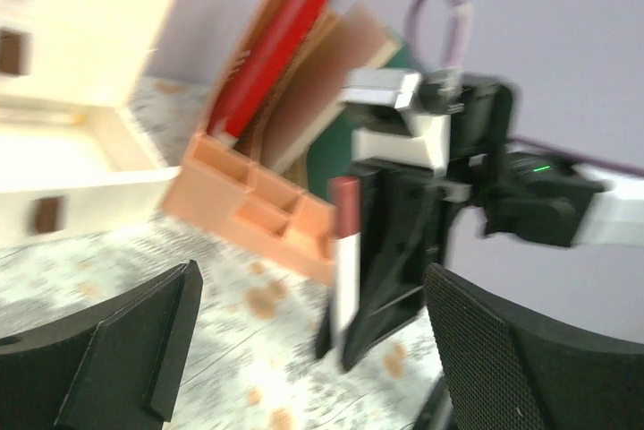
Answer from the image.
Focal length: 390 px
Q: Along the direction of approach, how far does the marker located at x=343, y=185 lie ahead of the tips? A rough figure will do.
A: The approach-axis offset between the TCP and the marker located at x=343, y=185 is 2 inches.
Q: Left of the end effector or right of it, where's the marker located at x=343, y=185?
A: In the photo, the marker located at x=343, y=185 is found to the right of the gripper.
